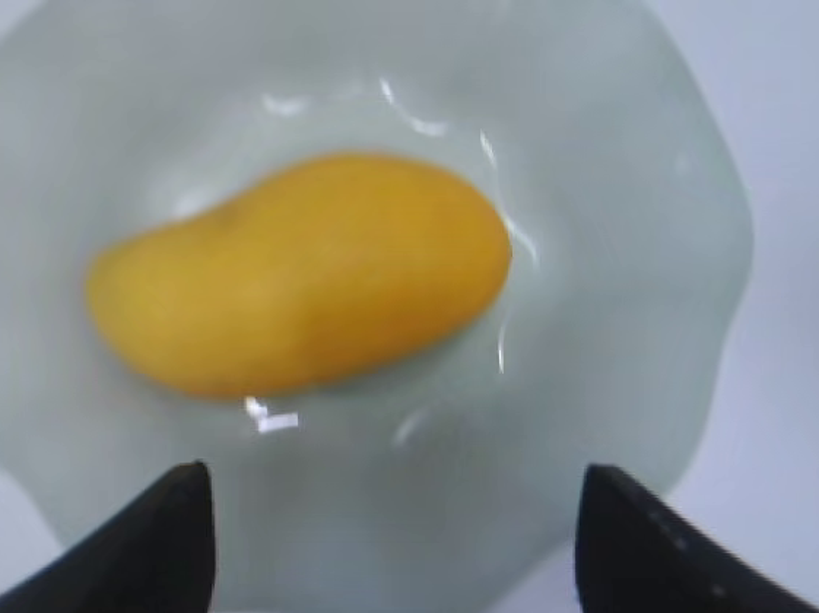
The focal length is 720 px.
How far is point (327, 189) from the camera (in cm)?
17.8
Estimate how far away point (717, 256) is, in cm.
24.7
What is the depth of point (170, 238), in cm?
18.2
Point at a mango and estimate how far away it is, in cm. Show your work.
Pixel: (351, 261)
Edge pixels: (124, 360), (487, 201)
Apparent size = √((487 - 124)² + (360 - 201)²) = 396 px
True size ≈ 10.6 cm
Depth = focal length · true size / apparent size = 720 · 10.6 / 396 = 19.3 cm
